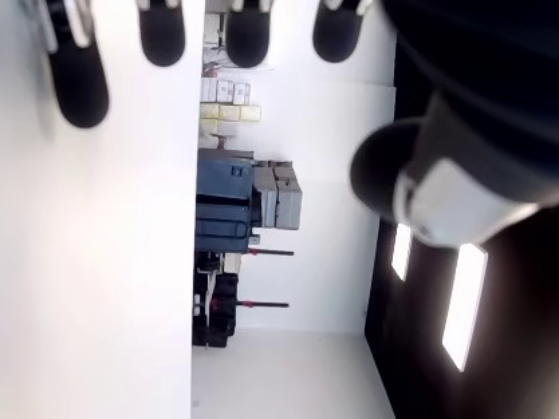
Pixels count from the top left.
(1) Measure the spot at pixel (74, 376) to the spot at pixel (254, 344), straight line.
Options: 8.63 m | 6.09 m | 4.30 m | 12.23 m
Solution: 4.30 m
(2) Measure the spot at pixel (102, 305) to the spot at pixel (367, 97), straight line.
Options: 8.44 m | 4.09 m
Solution: 4.09 m
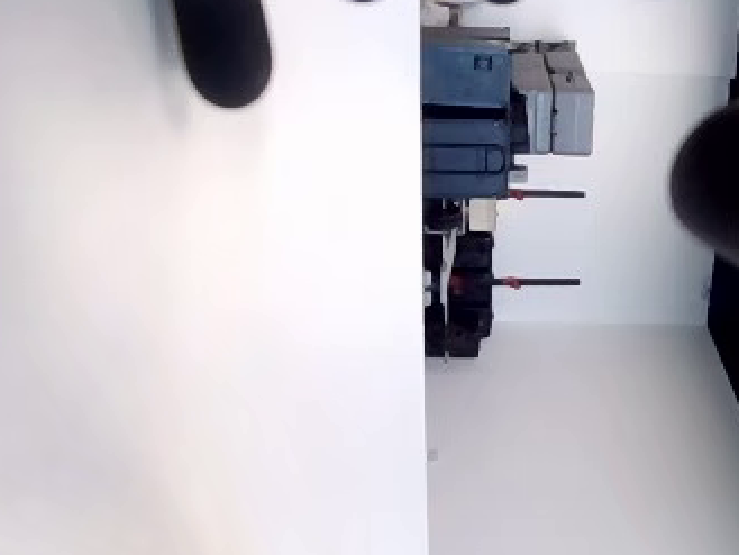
(3) Measure the spot at pixel (108, 356) to the spot at pixel (668, 306), straight line.
Options: 4.93 m | 2.41 m | 10.09 m | 1.18 m
Solution: 4.93 m
(4) Measure the spot at pixel (636, 14) to the spot at pixel (528, 493), straight line.
Options: 1.38 m | 2.13 m
Solution: 2.13 m
